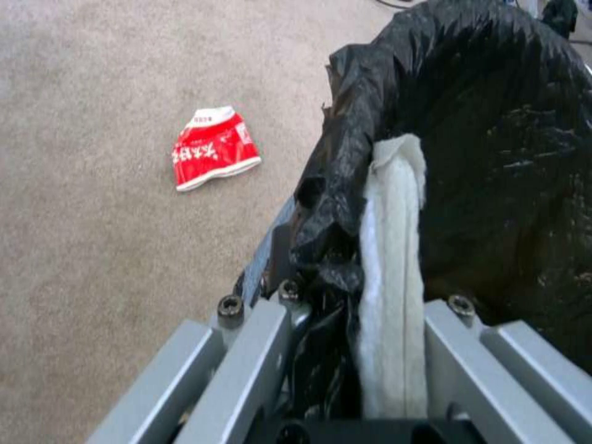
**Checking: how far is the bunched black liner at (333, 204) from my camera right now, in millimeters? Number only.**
91

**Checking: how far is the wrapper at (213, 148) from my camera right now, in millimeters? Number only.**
549

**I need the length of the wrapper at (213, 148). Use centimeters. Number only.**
14.5

